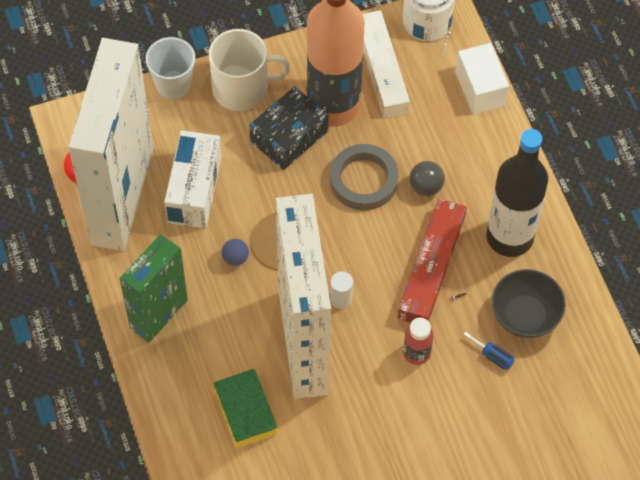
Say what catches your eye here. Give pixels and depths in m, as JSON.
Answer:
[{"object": "ball", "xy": [427, 178], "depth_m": 2.829}, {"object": "screwdriver", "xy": [494, 353], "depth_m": 2.726}]

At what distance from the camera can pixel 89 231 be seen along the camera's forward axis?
278.7 centimetres

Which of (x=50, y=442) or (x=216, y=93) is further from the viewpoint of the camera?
(x=50, y=442)

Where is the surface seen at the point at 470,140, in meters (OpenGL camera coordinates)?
(0.243, 0.161, -2.923)

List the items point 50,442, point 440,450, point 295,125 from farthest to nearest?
1. point 50,442
2. point 295,125
3. point 440,450

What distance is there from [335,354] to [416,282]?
0.166m

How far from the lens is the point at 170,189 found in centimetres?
279.7

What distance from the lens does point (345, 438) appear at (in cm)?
268.5

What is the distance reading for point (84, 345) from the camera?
3764mm

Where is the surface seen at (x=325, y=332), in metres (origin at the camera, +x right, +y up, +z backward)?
(0.008, -0.129, -2.513)

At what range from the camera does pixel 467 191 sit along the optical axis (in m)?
2.879

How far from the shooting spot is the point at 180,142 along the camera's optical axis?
283.6 cm

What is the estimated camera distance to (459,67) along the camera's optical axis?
2947mm

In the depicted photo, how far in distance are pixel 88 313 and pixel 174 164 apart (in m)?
1.050

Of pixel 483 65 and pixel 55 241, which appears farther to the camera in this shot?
pixel 55 241

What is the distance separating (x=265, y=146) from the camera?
2.882m

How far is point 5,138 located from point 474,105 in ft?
4.691

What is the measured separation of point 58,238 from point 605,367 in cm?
152.4
